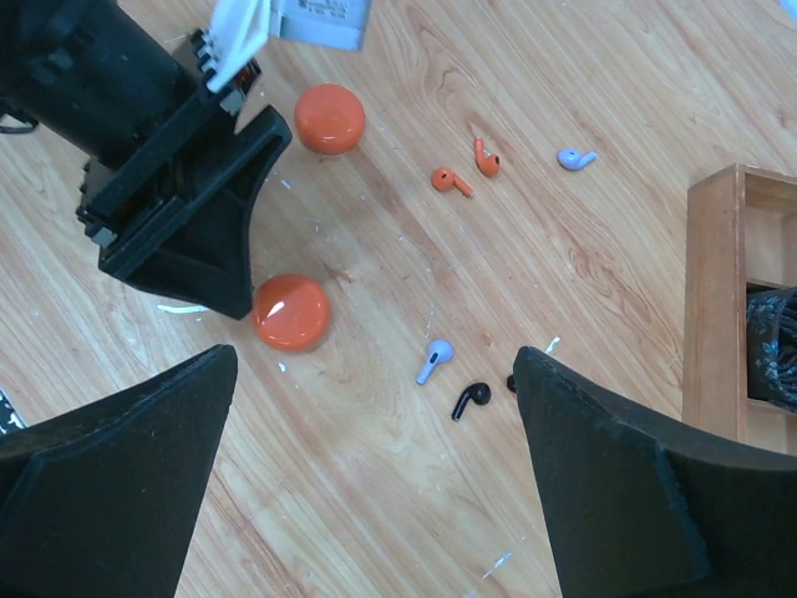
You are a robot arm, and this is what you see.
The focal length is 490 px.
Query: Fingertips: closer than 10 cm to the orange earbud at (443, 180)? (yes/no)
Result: no
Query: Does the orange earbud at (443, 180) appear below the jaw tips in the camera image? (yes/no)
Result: no
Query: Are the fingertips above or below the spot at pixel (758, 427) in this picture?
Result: above
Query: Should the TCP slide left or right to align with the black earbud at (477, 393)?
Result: right
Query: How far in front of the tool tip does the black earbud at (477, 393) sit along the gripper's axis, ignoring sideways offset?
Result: around 8.0 cm
